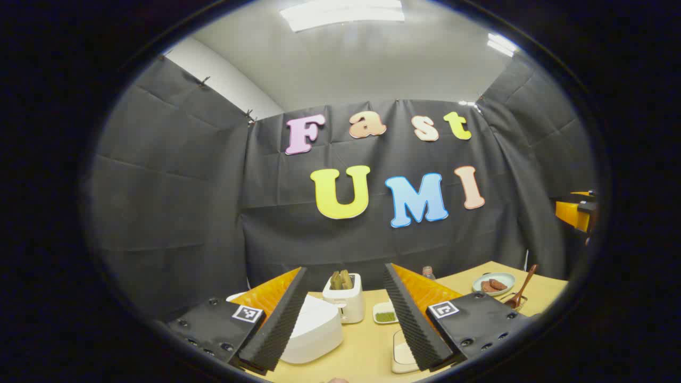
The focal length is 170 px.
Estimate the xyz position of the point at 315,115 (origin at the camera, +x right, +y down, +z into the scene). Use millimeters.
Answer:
(-175, -599, 1047)

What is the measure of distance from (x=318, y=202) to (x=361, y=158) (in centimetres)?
36.3

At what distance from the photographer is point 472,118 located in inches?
34.50

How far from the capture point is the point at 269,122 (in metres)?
1.12

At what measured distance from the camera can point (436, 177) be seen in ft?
2.77

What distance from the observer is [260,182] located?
99.5 cm

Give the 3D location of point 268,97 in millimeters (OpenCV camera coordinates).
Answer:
(-1319, -1969, 2441)

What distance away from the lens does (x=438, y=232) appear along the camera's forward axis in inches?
30.63

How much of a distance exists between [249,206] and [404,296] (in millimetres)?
1078

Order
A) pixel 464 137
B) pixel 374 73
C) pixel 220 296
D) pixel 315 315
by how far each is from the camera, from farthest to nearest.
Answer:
pixel 374 73, pixel 464 137, pixel 220 296, pixel 315 315

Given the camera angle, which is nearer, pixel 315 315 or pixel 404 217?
pixel 315 315

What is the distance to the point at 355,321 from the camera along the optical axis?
43.1 cm

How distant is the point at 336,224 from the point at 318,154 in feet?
1.52

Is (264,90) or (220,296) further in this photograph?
(264,90)

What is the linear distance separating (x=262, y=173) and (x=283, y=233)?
0.46 metres

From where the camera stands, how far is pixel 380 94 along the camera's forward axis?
7.203ft

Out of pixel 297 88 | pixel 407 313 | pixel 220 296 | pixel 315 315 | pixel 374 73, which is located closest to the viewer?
pixel 407 313

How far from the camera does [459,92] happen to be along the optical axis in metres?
1.63

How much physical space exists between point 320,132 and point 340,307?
103.6 centimetres

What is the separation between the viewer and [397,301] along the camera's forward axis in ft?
0.29

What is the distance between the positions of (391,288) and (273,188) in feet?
3.19

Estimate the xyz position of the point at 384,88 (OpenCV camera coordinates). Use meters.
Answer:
(0.662, -1.781, 2.034)

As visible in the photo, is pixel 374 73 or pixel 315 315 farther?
pixel 374 73
